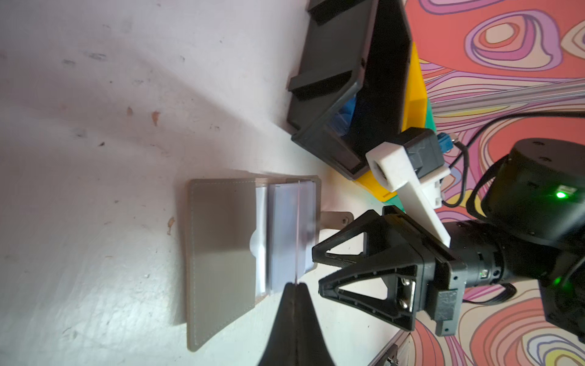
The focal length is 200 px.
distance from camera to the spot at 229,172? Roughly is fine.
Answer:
The depth is 16 cm.
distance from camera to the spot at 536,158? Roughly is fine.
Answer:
The depth is 15 cm.
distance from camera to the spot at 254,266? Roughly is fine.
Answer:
The depth is 18 cm.
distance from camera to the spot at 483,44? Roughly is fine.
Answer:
The depth is 53 cm.
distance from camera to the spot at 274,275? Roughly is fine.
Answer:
The depth is 19 cm.
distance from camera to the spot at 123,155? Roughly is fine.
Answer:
The depth is 11 cm.
